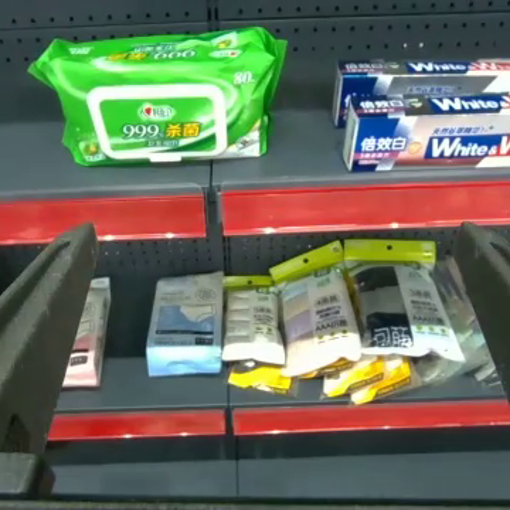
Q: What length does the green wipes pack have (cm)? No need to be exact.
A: About 18 centimeters
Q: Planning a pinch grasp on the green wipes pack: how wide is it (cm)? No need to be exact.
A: About 11 centimeters
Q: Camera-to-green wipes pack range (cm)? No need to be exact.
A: About 39 centimeters
